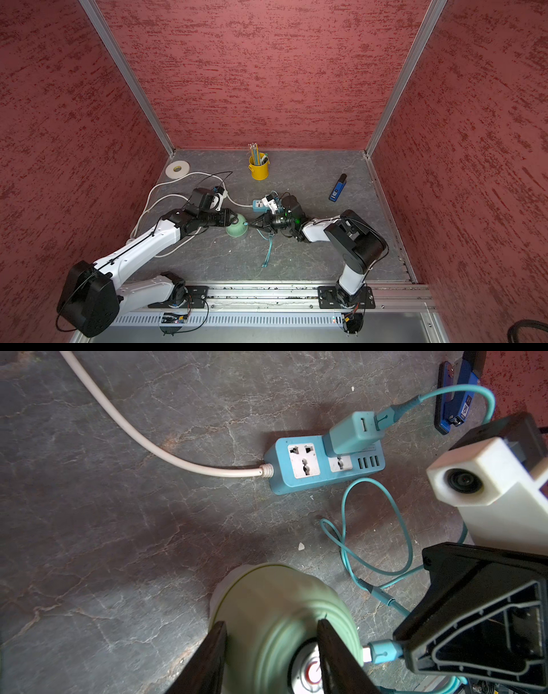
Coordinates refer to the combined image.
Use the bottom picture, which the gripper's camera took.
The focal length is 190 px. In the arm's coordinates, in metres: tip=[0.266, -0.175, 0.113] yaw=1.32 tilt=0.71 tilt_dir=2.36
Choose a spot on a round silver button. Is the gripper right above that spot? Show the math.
Round silver button: at (308, 673)
Where the gripper would land: (272, 630)
Gap right in the image ~ 0.015 m
Gap up in the image ~ -0.017 m
Image right, in the arm's axes = (cos(yaw), sin(yaw)) = (cos(1.32), sin(1.32)) = (0.248, 0.969)
Image up, in the arm's axes = (-sin(yaw), cos(yaw)) = (-0.969, 0.248)
Move = gap right * image right + gap up * image up = 0.015 * (0.248, 0.969) + (-0.017) * (-0.969, 0.248) = (0.020, 0.010) m
Target = tip + move = (0.266, -0.175) + (0.020, 0.010) = (0.286, -0.165) m
Length of the move = sqrt(0.020**2 + 0.010**2) = 0.022 m
Lined up (within 0.02 m)? 0.022 >= 0.02, so no
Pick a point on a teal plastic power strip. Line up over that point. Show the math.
Teal plastic power strip: at (311, 470)
Where the gripper would land: (272, 630)
Gap right in the image ~ 0.079 m
Gap up in the image ~ 0.116 m
Image right, in the arm's axes = (cos(yaw), sin(yaw)) = (cos(1.32), sin(1.32)) = (0.248, 0.969)
Image up, in the arm's axes = (-sin(yaw), cos(yaw)) = (-0.969, 0.248)
Move = gap right * image right + gap up * image up = 0.079 * (0.248, 0.969) + 0.116 * (-0.969, 0.248) = (-0.093, 0.105) m
Target = tip + move = (0.266, -0.175) + (-0.093, 0.105) = (0.173, -0.070) m
Length of the move = sqrt((-0.093)**2 + 0.105**2) = 0.140 m
Lined up before the move (within 0.02 m)? 0.140 >= 0.02, so no
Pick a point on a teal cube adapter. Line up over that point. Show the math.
Teal cube adapter: at (353, 432)
Where the gripper would land: (272, 630)
Gap right in the image ~ 0.098 m
Gap up in the image ~ 0.138 m
Image right, in the arm's axes = (cos(yaw), sin(yaw)) = (cos(1.32), sin(1.32)) = (0.248, 0.969)
Image up, in the arm's axes = (-sin(yaw), cos(yaw)) = (-0.969, 0.248)
Move = gap right * image right + gap up * image up = 0.098 * (0.248, 0.969) + 0.138 * (-0.969, 0.248) = (-0.109, 0.129) m
Target = tip + move = (0.266, -0.175) + (-0.109, 0.129) = (0.157, -0.046) m
Length of the move = sqrt((-0.109)**2 + 0.129**2) = 0.169 m
Lined up before the move (within 0.02 m)? 0.169 >= 0.02, so no
